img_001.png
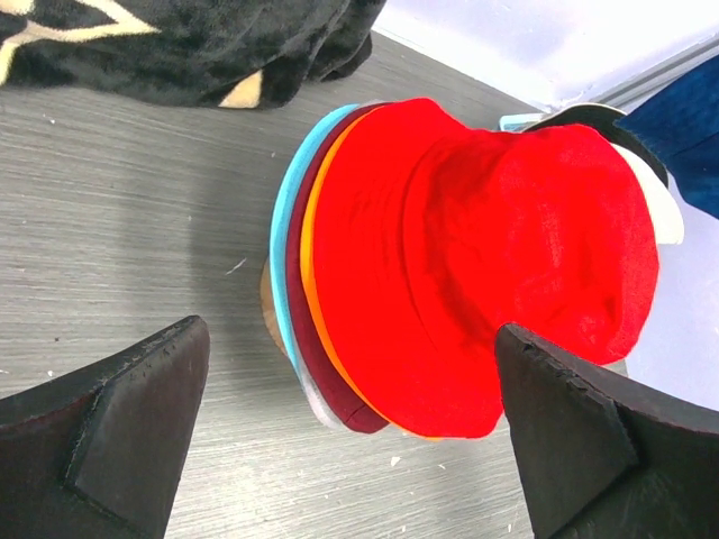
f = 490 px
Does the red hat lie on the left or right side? right
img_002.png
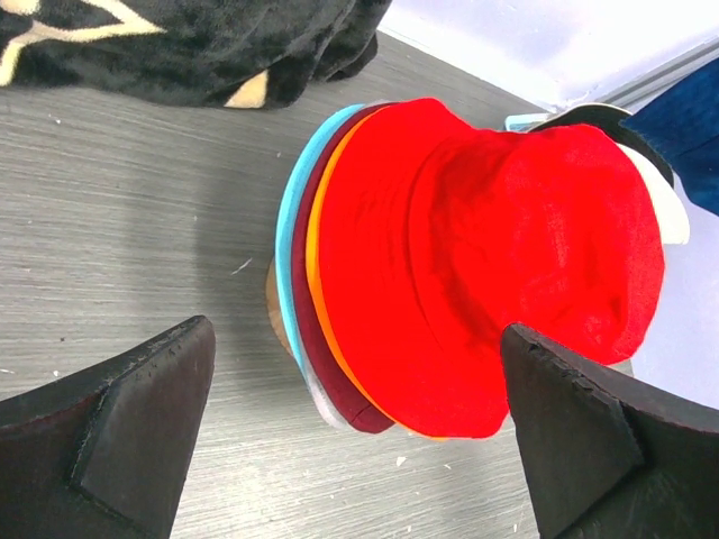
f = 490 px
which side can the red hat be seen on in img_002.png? right
